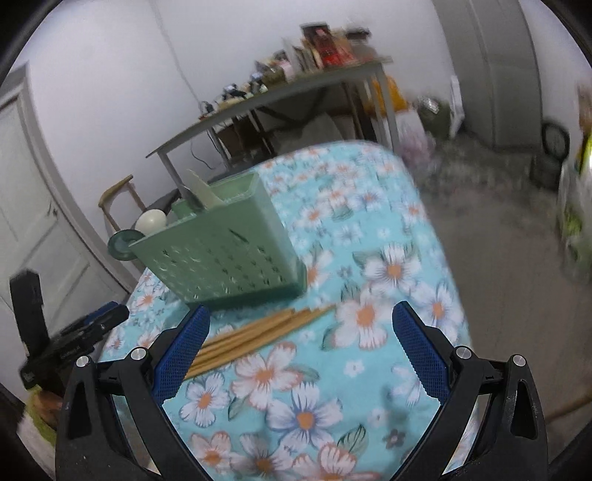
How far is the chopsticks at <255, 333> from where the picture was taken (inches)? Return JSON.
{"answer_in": 9.3}
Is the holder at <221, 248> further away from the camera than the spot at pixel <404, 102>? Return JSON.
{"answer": false}
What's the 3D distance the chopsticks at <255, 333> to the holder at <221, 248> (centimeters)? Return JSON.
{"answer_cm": 10.0}
